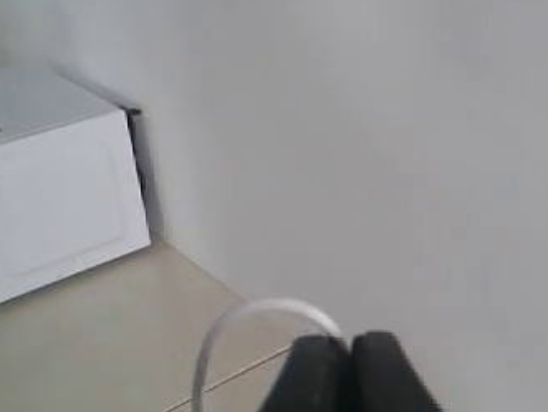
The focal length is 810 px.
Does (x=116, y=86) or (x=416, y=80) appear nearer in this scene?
(x=416, y=80)

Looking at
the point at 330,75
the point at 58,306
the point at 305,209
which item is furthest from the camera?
the point at 58,306

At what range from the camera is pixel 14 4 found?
5.509ft

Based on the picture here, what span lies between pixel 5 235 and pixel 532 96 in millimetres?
896

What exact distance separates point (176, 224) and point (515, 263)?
2.453ft

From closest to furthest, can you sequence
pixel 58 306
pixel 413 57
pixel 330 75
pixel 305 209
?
pixel 413 57, pixel 330 75, pixel 305 209, pixel 58 306

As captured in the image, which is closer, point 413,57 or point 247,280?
point 413,57

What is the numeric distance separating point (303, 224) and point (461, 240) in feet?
0.912

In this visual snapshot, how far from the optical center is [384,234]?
84.2 centimetres

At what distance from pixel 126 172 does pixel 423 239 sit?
0.670 metres

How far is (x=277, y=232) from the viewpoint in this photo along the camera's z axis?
1.053 meters

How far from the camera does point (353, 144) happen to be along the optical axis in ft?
2.743

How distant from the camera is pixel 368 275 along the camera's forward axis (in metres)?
0.898

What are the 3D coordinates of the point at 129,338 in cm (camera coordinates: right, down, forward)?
(-20.1, 18.6, 117.9)

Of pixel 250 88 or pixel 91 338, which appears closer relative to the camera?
pixel 250 88

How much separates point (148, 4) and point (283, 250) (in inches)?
15.69

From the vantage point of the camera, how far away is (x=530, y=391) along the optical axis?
0.729m

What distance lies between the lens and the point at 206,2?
100.0 centimetres

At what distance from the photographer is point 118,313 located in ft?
4.063

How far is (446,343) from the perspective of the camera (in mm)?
817

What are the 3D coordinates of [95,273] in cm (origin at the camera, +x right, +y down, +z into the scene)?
(-28.7, 10.9, 135.1)

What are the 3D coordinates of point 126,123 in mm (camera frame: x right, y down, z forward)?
(-233, -132, 1310)

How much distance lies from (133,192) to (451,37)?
792 mm
